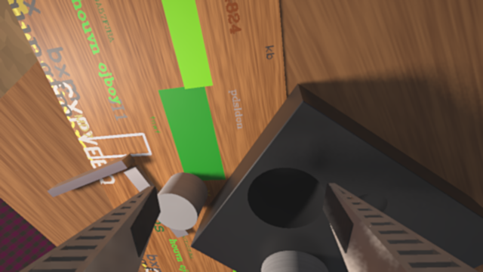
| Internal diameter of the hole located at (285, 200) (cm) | 5 cm |
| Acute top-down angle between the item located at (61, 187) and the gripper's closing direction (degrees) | 25 degrees |
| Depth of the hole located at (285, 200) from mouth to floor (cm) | 4 cm |
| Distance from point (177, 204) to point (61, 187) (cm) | 14 cm |
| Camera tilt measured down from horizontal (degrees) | 63 degrees |
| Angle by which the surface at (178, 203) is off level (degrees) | 0 degrees |
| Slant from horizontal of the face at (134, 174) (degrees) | 1 degree |
